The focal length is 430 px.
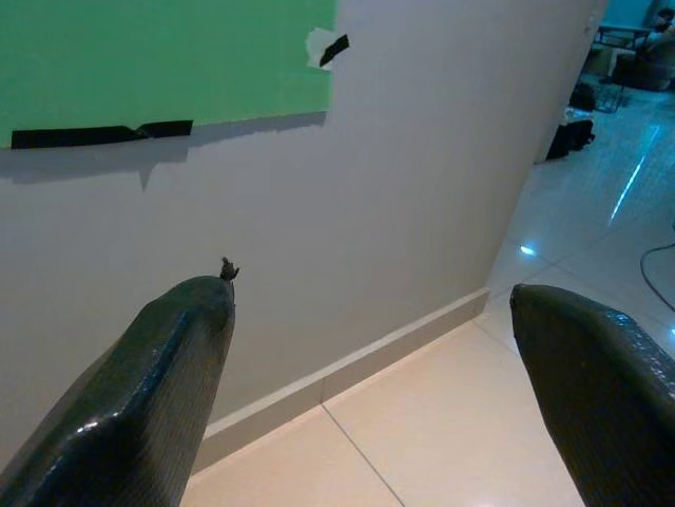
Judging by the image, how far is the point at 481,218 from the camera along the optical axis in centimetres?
94.9

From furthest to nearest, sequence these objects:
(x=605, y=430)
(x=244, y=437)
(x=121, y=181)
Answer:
(x=244, y=437) → (x=121, y=181) → (x=605, y=430)

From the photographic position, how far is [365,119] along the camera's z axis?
59.7 centimetres

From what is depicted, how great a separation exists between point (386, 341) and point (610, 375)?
3.009 feet

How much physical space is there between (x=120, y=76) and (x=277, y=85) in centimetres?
16.6

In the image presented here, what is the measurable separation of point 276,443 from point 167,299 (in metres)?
0.88

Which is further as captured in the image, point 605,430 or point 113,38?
point 113,38

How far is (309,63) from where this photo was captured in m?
0.50

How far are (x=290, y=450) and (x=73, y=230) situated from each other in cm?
61.5

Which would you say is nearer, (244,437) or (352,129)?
(352,129)

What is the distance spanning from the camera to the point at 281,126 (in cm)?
52.1

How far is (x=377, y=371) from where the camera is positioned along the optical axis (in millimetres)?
1006

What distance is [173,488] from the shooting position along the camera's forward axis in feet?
0.23

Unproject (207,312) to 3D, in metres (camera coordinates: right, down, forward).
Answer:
(-0.025, 0.011, 0.078)

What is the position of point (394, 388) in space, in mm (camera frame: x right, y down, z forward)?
(121, 311, 995)

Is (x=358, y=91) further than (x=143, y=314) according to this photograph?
Yes

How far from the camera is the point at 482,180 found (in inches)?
34.23

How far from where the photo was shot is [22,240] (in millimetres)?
417

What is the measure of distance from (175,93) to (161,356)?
425 millimetres

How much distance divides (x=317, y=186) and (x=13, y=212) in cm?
35.3

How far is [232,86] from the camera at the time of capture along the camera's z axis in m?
0.46

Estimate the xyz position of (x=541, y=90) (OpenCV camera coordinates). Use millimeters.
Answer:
(392, -324, 841)

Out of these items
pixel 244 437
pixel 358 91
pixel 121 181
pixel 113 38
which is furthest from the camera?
pixel 244 437
